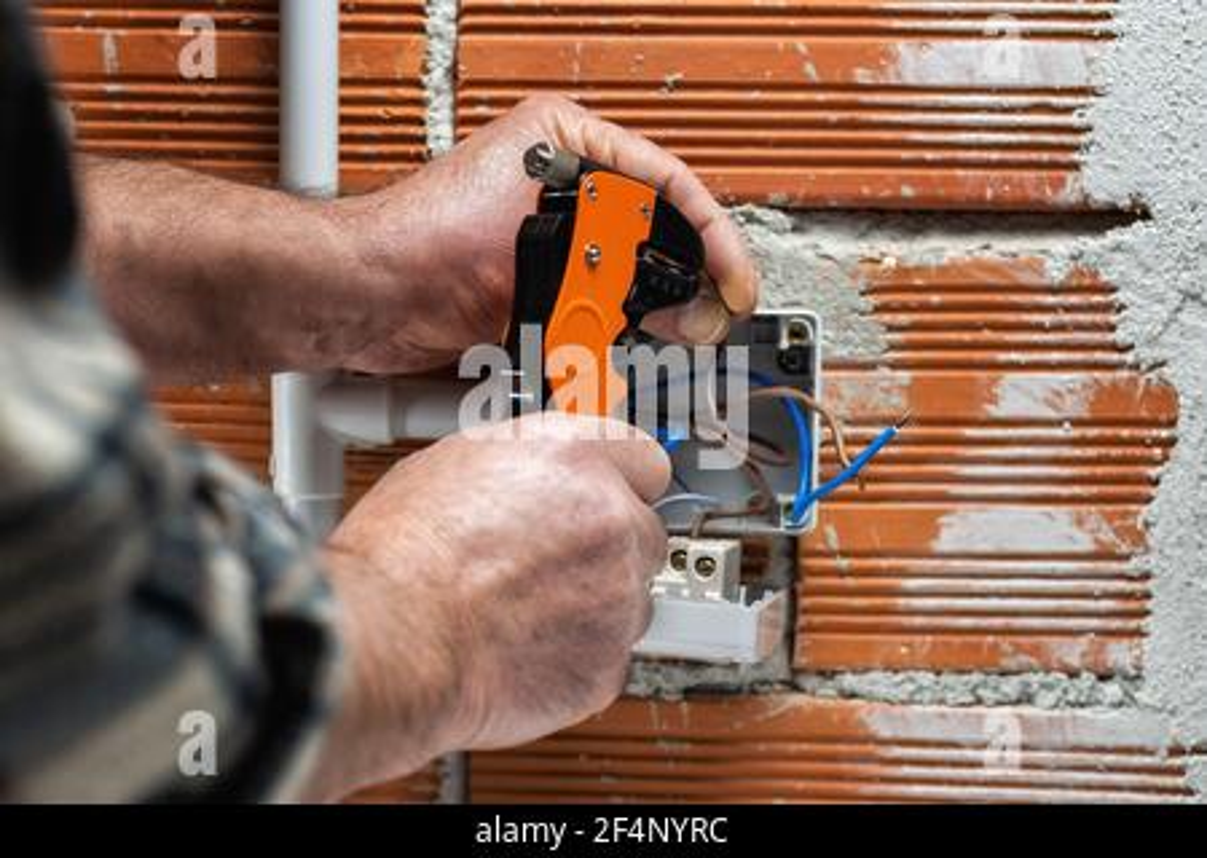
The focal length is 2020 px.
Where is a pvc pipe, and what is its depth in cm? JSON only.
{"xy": [392, 408], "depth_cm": 85.0}
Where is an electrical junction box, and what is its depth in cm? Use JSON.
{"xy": [765, 422], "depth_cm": 84.2}
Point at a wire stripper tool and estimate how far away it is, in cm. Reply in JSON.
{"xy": [594, 277], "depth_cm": 75.3}
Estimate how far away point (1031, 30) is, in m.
0.832
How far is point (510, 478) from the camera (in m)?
0.662
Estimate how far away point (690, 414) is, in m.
0.825
